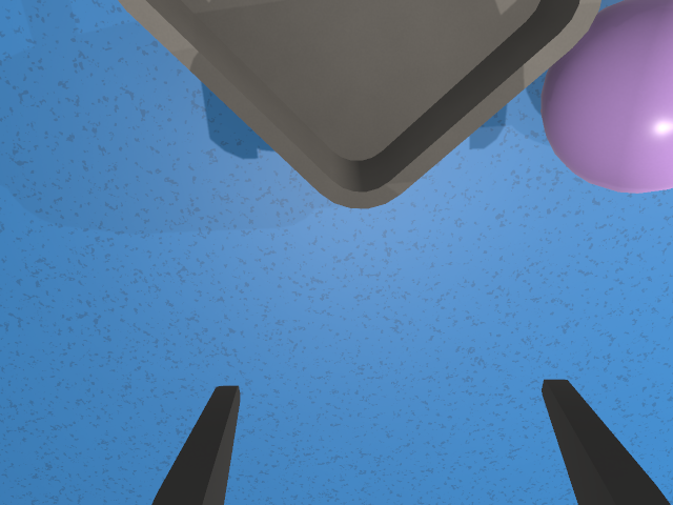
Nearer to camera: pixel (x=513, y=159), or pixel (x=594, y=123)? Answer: pixel (x=594, y=123)
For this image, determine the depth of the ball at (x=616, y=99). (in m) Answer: 0.167
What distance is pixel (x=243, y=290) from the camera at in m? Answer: 0.269
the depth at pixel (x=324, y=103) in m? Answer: 0.222
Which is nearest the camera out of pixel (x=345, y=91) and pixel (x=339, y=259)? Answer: pixel (x=345, y=91)
